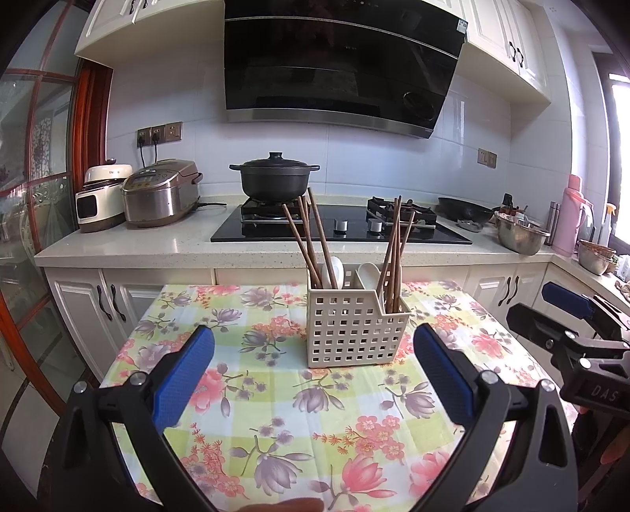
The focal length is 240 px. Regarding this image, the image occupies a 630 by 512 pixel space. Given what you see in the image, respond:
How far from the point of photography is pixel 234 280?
574 millimetres

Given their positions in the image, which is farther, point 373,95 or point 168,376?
point 373,95

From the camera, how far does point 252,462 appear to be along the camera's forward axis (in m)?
0.203

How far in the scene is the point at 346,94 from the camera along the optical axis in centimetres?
79.3

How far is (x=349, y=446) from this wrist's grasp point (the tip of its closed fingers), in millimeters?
224

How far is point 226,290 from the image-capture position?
1.831 ft

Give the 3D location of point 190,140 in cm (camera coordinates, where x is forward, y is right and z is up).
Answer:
(91.5, -56.6, 54.4)

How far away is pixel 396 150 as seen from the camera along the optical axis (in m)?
1.051

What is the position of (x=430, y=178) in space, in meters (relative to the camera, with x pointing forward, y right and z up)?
(1.124, 0.611, 0.425)

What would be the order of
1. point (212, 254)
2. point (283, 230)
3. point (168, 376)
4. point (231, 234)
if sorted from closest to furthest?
point (168, 376), point (212, 254), point (231, 234), point (283, 230)

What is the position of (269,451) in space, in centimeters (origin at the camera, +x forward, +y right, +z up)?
(22.0, -5.4, -23.0)

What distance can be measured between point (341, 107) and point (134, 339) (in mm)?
1014

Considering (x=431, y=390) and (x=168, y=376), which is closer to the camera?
(x=168, y=376)

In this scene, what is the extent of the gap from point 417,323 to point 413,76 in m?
0.919

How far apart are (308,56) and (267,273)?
0.776m

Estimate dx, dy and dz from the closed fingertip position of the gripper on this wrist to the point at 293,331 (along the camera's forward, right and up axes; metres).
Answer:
(0.311, -0.037, -0.100)

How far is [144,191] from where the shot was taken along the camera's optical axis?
0.620m

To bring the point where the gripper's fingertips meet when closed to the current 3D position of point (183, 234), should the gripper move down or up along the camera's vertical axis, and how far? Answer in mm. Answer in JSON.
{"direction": "up", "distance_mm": 105}

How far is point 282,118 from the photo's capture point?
2.833 ft

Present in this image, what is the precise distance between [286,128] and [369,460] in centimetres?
112.5

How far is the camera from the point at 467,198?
119.1cm

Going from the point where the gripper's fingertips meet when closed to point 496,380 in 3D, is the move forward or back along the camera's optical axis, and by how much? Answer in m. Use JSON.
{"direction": "back", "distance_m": 0.074}

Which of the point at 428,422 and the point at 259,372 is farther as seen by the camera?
the point at 259,372

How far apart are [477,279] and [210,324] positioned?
804 mm

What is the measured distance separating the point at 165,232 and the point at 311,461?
2.326ft

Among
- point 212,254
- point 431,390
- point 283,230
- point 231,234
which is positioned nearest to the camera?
point 431,390

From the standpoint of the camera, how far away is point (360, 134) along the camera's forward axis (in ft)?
3.296
